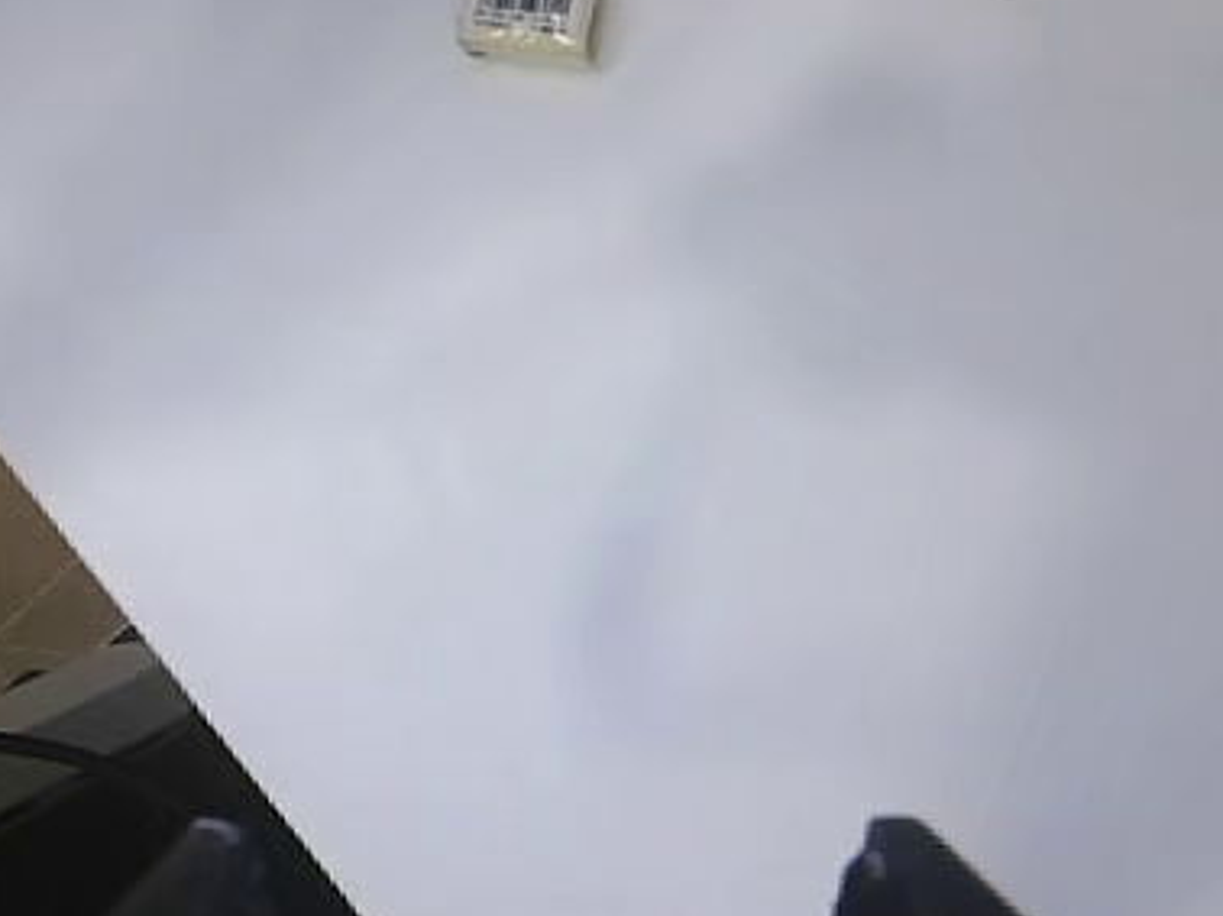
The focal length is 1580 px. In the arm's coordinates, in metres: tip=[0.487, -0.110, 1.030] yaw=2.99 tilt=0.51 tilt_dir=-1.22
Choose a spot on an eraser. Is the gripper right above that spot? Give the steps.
Eraser: at (535, 1)
Spot straight below the gripper: (802, 663)
Gap right in the picture ~ -0.062 m
Gap up in the picture ~ 0.155 m
Picture right, in the arm's axes = (cos(yaw), sin(yaw)) = (cos(2.99), sin(2.99)) = (-0.989, 0.151)
Picture up, in the arm's axes = (-sin(yaw), cos(yaw)) = (-0.151, -0.989)
Move = gap right * picture right + gap up * picture up = -0.062 * (-0.989, 0.151) + 0.155 * (-0.151, -0.989) = (0.038, -0.163) m
Target = tip + move = (0.487, -0.110) + (0.038, -0.163) = (0.525, -0.273) m
Length of the move = sqrt(0.038**2 + (-0.163)**2) = 0.167 m
Lined up (within 0.02 m)? 0.167 >= 0.02, so no
